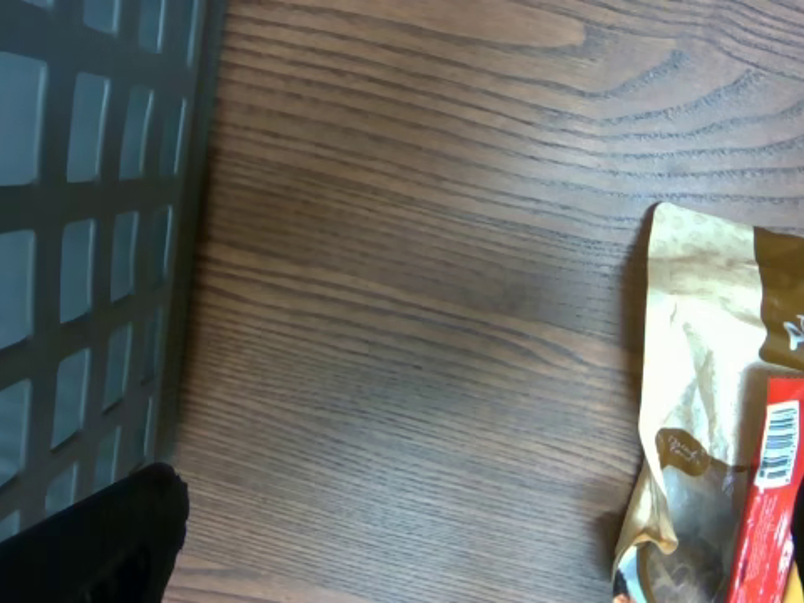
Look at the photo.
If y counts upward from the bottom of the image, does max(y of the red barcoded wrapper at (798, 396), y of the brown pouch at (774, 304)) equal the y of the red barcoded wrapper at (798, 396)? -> no
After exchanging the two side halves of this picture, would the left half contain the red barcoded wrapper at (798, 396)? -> yes
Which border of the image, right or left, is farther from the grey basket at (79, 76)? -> right
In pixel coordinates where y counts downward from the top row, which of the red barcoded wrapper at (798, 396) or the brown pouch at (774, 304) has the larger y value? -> the red barcoded wrapper
